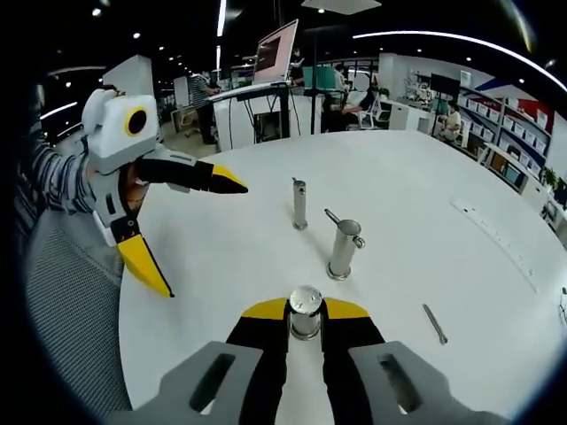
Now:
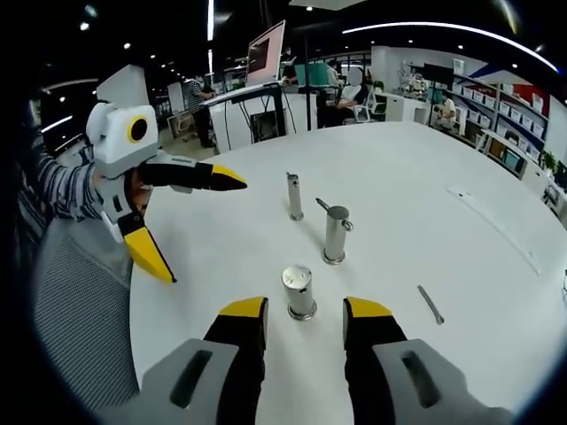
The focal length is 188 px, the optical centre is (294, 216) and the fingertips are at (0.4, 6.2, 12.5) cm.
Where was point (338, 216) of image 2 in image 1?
[349, 231]
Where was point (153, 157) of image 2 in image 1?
[151, 152]
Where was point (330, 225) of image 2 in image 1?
[339, 239]
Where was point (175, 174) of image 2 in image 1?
[173, 172]
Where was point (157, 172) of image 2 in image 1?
[154, 168]
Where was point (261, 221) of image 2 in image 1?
[262, 228]
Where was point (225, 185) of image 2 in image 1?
[225, 188]
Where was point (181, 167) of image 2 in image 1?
[179, 165]
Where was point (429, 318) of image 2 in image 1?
[433, 338]
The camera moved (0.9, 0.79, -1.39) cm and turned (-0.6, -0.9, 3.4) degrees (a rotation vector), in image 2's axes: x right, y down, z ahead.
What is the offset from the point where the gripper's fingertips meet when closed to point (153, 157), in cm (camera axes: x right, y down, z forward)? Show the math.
Same point in image 1: (151, 152)
Lens distortion: too large to triangulate
Depth ~ 16.1 cm
Right of the camera ~ -16.1 cm
Down from the camera ~ -6.8 cm
From the fingertips = (right, down, depth) - fingertips = (-16.1, -6.8, 16.1) - (0.4, 6.2, 12.5) = (-16.5, -13.0, 3.6) cm
Would closing now pinch that exact spot? no
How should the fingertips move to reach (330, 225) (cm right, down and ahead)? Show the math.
Same point in image 1: (339, 239)
Lens distortion: too large to triangulate
Depth ~ 16.5 cm
Right of the camera = (x - centre x) * depth / focal length = (330 - 294) * 16.5 / 188 = 3.2 cm
Down from the camera = (y - centre y) * depth / focal length = (225 - 216) * 16.5 / 188 = 0.8 cm
From the fingertips = (right, down, depth) - fingertips = (3.2, 0.8, 16.5) - (0.4, 6.2, 12.5) = (2.8, -5.4, 4.0) cm
Would closing now pinch that exact spot? no
